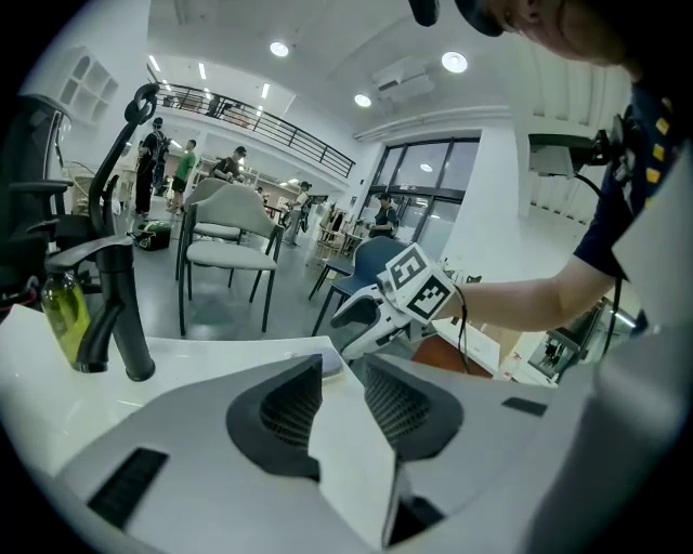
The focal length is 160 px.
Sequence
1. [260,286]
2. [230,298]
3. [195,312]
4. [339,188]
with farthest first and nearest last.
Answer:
[339,188]
[260,286]
[230,298]
[195,312]

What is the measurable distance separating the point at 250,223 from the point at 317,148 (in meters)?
5.544

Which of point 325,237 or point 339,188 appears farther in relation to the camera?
point 339,188

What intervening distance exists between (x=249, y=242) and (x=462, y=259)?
4.090 meters

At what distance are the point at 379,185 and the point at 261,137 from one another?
3.962 metres

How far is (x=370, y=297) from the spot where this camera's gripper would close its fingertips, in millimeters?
178

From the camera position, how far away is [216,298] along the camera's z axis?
0.987m

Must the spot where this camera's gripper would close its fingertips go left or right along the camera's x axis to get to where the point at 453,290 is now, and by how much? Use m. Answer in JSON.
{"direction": "right", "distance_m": 0.137}

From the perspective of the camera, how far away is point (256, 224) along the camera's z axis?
3.054ft

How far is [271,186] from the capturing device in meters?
5.020

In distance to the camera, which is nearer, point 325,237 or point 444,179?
point 444,179

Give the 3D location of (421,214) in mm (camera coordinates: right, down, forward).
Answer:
(1977, -1576, 3886)

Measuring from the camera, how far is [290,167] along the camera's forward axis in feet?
15.339

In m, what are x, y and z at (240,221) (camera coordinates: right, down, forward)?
(-0.649, -0.336, 0.888)

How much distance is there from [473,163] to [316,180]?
4.858 meters

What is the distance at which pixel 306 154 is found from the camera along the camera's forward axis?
4630 millimetres

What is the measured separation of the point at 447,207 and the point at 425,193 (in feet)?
2.442

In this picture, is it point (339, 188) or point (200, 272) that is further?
point (339, 188)

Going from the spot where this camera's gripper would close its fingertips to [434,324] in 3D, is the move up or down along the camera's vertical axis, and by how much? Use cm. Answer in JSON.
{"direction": "down", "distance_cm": 21.0}

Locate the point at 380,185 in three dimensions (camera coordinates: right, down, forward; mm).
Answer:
(1169, -3009, 5010)

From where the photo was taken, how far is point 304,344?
311 millimetres

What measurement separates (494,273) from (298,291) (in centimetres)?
318.5

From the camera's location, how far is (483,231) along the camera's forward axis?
2.476 m

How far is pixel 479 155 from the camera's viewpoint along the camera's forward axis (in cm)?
246.0

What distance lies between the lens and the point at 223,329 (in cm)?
78.6

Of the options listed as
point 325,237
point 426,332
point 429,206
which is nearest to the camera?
point 426,332

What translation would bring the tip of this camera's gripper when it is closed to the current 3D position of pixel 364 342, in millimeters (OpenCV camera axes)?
(19, 45, 118)
